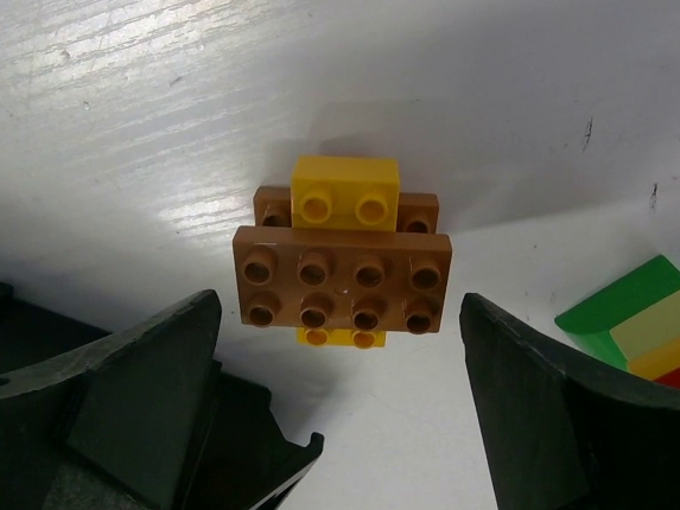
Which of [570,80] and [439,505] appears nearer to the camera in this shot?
[570,80]

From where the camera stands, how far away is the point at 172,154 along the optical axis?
0.518 feet

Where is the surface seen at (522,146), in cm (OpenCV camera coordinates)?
(6.0, -3.6, 15.0)

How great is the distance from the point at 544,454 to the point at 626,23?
0.121 m

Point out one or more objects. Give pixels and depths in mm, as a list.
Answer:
- orange-brown flat plastic plate (343, 278): 137 mm
- small yellow plastic brick (345, 191): 133 mm

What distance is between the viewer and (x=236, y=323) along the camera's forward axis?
0.198m

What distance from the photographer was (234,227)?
172mm

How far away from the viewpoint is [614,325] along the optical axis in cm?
16.7

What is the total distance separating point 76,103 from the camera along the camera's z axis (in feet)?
0.492

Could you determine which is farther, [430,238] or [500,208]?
[500,208]

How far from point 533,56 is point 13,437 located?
0.492ft

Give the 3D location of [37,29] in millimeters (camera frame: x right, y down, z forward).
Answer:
(-90, -67, 138)

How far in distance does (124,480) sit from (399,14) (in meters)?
0.134

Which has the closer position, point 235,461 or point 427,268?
point 427,268

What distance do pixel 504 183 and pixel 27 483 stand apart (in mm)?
147

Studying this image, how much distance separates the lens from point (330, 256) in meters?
0.134

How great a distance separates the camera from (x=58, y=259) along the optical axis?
0.606 ft

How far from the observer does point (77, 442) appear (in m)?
0.080
